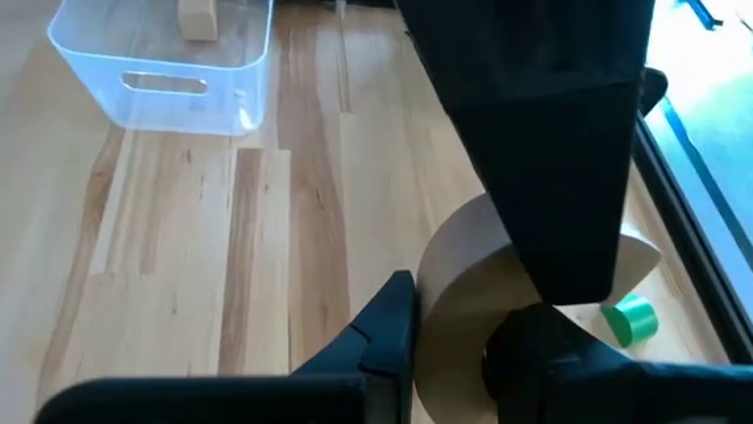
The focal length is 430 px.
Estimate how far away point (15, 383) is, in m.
0.248
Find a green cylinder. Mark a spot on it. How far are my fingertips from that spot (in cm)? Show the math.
Where the fingertips would meet: pixel (447, 288), depth ≈ 10.9 cm
Green cylinder: pixel (629, 321), depth ≈ 33.9 cm
Forward = object depth - fingertip depth = 33.9 - 10.9 = 23.0 cm
Right of the fingertips ≈ 16.8 cm
Down from the fingertips ≈ 6.6 cm
Total distance = √(forward² + right² + down²) = √(23.0² + 16.8² + 6.6²) = 29.2 cm
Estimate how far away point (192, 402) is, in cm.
3.6
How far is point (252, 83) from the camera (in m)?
0.327
